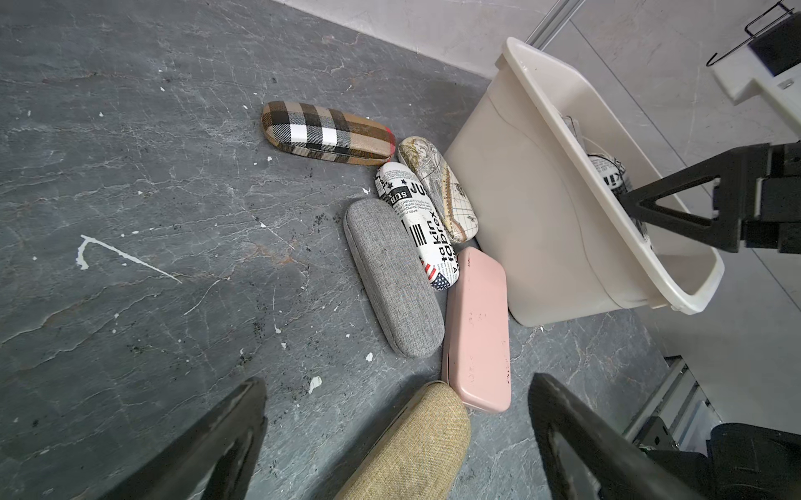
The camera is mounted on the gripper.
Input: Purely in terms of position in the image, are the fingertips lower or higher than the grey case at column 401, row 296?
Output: lower
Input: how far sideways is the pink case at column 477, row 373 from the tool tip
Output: right: 7.6 cm
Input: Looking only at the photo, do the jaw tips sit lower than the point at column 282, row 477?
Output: no
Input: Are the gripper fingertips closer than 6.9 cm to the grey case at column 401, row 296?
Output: no
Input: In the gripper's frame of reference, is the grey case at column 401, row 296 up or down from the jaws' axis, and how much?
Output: down: 7.6 cm
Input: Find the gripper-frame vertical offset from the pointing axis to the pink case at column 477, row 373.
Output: down: 14.5 cm
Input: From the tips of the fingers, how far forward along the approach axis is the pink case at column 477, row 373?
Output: 12.5 cm
